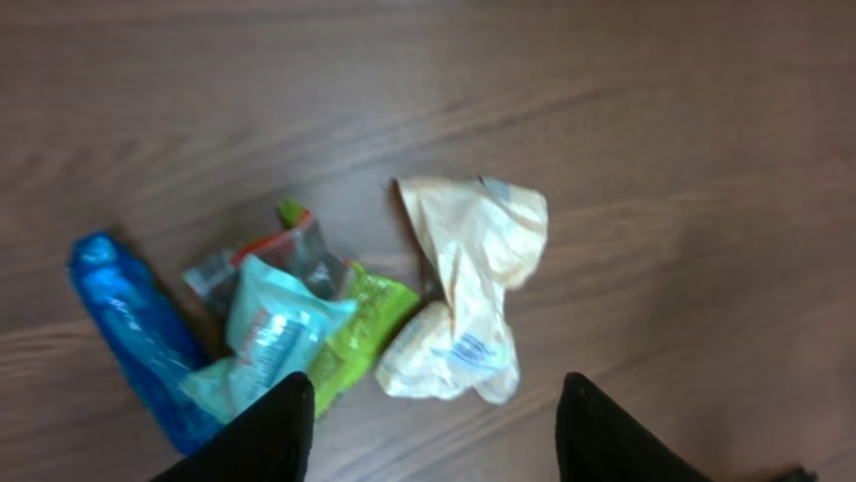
If this photo were flipped top-to-bottom, on which side of centre would the blue packet @ <155, 348> be: right or left?
Answer: left
Which side of the green packet @ <352, 350> do I put my fingers on to slide it closer to the gripper, right or left, in the camera view?
Answer: left
Laying a cloth over one half of the frame, right or left, which half leaves the blue packet @ <155, 348> covered?
Answer: left
